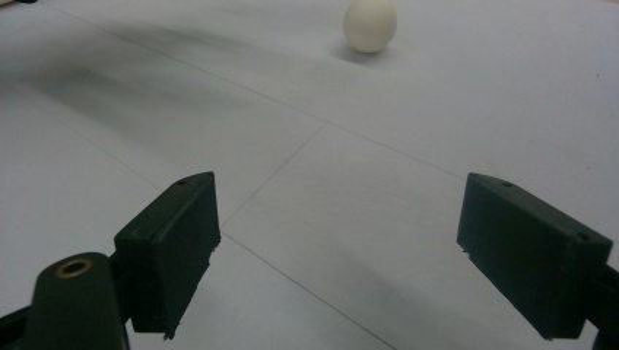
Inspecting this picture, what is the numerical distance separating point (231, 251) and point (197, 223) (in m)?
0.058

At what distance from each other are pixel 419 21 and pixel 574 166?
7.36 inches

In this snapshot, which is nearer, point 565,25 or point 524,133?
point 524,133

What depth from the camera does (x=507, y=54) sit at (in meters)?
0.248

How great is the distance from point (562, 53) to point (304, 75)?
206 mm

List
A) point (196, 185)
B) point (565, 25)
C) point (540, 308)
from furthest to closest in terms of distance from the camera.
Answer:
point (565, 25)
point (196, 185)
point (540, 308)

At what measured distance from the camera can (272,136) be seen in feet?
0.616

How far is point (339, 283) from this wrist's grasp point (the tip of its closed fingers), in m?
0.041

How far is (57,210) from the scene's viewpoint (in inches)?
6.05

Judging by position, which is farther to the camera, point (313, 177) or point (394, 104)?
point (394, 104)

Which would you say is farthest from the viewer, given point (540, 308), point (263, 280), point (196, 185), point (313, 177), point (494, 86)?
point (494, 86)

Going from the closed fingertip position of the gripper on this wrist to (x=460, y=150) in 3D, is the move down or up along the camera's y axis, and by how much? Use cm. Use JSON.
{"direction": "up", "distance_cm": 2.0}

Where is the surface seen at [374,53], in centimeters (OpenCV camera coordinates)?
(5.2, -9.6, 25.0)

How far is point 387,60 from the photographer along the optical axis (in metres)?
0.243

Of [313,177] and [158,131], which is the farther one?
[158,131]

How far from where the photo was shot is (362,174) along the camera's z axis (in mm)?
168

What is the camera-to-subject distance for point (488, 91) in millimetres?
215

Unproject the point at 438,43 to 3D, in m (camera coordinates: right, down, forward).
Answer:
(0.107, -0.109, 0.261)

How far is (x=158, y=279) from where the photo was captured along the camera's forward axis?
6.7cm

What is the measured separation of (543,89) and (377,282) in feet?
0.623

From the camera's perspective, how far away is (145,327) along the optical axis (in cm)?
7.0

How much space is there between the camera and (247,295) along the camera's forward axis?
0.126m

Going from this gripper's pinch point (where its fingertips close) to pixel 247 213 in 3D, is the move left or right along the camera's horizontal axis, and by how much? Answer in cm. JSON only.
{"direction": "left", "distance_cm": 3.8}

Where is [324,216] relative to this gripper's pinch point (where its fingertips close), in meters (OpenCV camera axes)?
(-0.001, 0.013, 0.038)

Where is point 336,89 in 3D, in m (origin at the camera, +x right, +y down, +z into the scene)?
(0.019, -0.058, 0.218)

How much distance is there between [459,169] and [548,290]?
0.115m
